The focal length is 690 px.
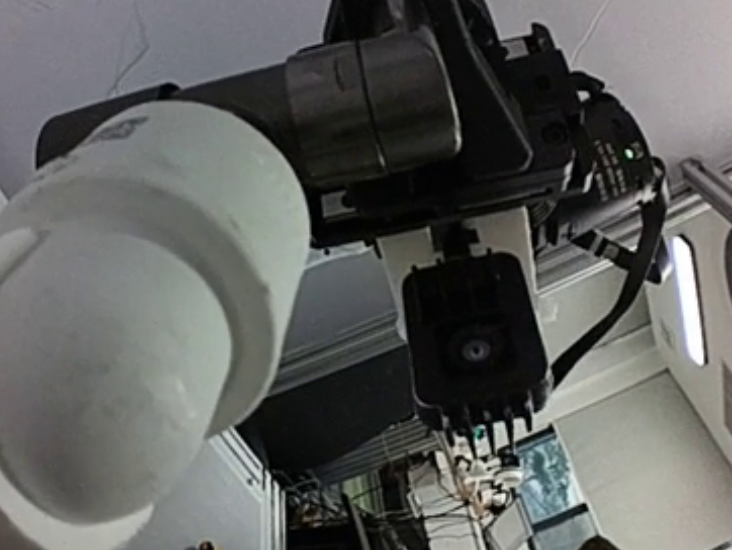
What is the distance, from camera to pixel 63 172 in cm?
6.2

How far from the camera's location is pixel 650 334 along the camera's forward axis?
5.707 meters

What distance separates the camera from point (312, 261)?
79.8 cm

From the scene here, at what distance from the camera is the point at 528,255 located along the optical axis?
0.221 meters

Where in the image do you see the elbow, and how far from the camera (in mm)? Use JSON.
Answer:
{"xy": [51, 342], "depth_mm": 49}

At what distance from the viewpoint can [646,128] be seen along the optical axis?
75.9 centimetres

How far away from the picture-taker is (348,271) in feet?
2.669

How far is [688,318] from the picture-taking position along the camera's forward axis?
4.442 metres

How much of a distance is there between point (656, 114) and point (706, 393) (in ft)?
15.328

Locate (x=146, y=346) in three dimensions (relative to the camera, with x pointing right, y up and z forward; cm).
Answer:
(-1.8, -0.6, 5.3)

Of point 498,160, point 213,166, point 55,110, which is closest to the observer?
point 213,166

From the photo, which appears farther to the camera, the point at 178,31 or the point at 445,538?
the point at 445,538

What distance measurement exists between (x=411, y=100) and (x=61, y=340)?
8.5 cm

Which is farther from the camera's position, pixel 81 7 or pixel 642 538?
pixel 642 538

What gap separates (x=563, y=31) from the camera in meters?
0.684

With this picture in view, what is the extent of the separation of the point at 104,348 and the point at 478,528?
2.804 metres

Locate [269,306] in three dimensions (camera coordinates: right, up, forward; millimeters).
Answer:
(-10, -3, 70)
